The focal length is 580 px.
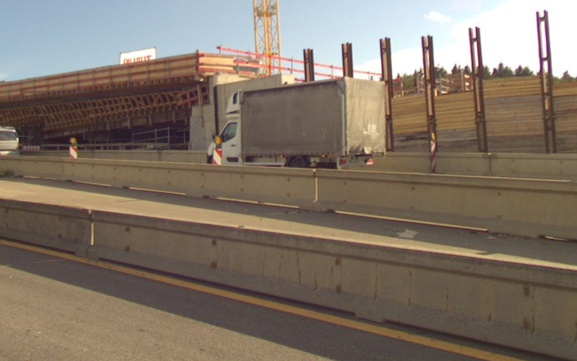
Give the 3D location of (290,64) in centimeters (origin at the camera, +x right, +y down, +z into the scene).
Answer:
(15, -744, 3796)

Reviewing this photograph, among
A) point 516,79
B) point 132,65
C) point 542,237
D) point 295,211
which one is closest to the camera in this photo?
point 542,237

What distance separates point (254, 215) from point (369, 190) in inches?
87.4

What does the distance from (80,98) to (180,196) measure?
1124 inches

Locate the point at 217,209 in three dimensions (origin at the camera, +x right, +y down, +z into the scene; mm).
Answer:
(-1496, 579, 12195)

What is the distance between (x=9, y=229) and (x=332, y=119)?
40.0 feet

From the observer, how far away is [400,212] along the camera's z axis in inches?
397

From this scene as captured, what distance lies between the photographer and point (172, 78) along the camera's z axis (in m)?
33.3

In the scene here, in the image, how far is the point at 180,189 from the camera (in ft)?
49.0

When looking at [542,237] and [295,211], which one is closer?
[542,237]

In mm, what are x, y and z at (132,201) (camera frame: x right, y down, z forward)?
(-3750, 497, 13886)

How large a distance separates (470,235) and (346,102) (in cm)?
1036

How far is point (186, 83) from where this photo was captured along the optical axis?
33.1 meters

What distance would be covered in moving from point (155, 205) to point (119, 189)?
4.59 metres

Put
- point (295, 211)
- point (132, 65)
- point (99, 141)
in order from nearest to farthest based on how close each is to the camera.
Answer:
point (295, 211), point (132, 65), point (99, 141)

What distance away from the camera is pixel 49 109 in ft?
145

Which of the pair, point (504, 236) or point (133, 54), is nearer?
point (504, 236)

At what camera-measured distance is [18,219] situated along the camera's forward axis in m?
8.36

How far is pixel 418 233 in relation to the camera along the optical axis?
8.91 m

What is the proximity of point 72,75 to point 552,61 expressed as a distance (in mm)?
29957

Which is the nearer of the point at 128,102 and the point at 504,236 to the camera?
the point at 504,236

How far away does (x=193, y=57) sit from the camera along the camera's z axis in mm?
32456

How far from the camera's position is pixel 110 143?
137ft
